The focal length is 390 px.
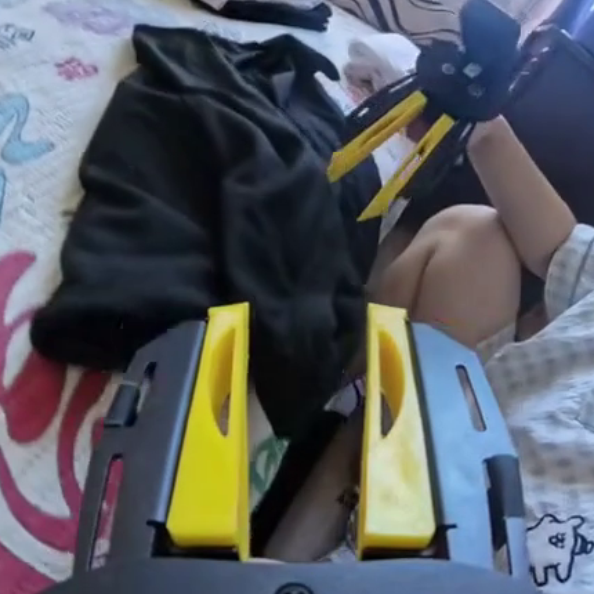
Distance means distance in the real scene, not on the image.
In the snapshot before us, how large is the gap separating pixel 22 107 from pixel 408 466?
15.38 inches

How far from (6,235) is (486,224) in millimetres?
523

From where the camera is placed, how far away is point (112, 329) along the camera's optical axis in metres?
0.18

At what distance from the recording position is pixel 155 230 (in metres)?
0.23

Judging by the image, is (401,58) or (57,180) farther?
(401,58)

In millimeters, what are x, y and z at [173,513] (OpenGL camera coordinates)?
(-23, -40, -63)

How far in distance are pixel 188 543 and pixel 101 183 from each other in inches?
9.58

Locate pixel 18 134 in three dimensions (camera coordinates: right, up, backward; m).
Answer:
(-0.229, 0.133, -0.254)

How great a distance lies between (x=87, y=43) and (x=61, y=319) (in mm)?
389

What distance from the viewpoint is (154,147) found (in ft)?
0.89

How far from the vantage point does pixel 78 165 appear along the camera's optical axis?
265 millimetres

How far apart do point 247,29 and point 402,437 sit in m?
0.72

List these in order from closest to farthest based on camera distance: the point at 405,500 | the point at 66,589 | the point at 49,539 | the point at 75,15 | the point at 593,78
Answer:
the point at 66,589, the point at 405,500, the point at 49,539, the point at 75,15, the point at 593,78

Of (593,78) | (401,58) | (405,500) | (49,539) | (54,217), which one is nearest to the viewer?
(405,500)

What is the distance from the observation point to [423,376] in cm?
9.0

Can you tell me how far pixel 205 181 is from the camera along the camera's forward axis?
0.862 ft

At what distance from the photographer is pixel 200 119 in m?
0.27

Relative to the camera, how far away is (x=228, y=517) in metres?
0.06

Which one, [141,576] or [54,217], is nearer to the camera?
[141,576]

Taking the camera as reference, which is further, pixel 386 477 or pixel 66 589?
pixel 386 477

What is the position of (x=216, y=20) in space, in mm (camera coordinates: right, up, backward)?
(-140, 472, -556)

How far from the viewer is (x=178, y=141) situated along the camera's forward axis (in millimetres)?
274

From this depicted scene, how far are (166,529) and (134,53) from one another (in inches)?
19.66
